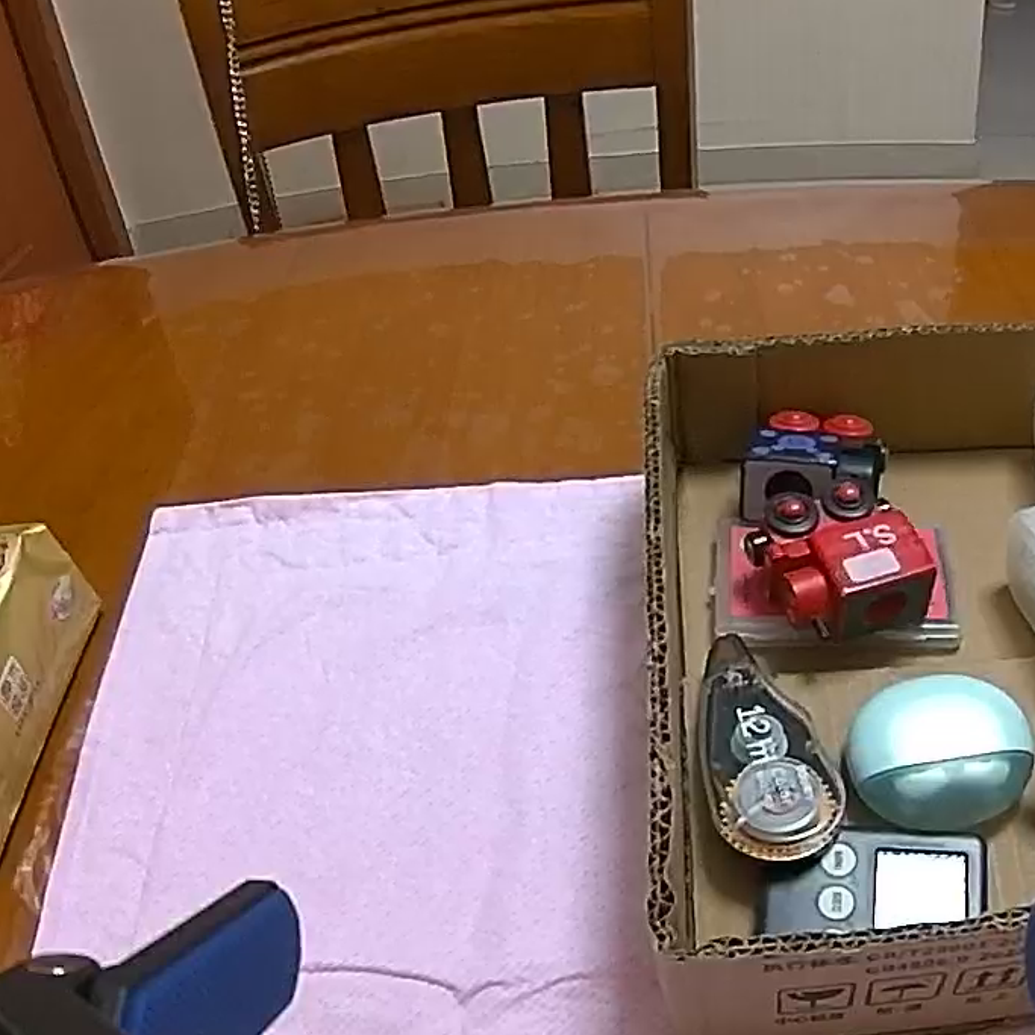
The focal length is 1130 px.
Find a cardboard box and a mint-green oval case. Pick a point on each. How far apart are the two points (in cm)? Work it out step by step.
Cardboard box: at (981, 981), depth: about 28.0 cm
Mint-green oval case: at (943, 753), depth: about 33.2 cm
Difference across the image: about 5.5 cm
Depth difference = 33.2 - 28.0 = 5.2 cm
Straight-line distance = sqrt(difference across the image^2 + depth difference^2) = sqrt(5.5^2 + 5.2^2) = 7.6 cm
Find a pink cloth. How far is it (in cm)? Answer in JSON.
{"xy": [405, 670], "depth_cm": 41.3}
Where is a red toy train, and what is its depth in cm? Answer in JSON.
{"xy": [852, 572], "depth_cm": 36.2}
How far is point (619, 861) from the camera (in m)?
0.358
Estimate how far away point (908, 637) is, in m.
0.384
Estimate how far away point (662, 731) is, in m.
0.305
